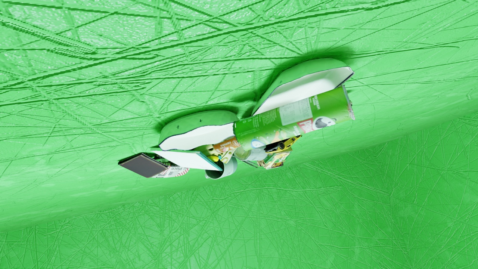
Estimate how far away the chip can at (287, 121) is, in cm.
69.6
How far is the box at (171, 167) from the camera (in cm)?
116.6
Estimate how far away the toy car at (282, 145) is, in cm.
111.6
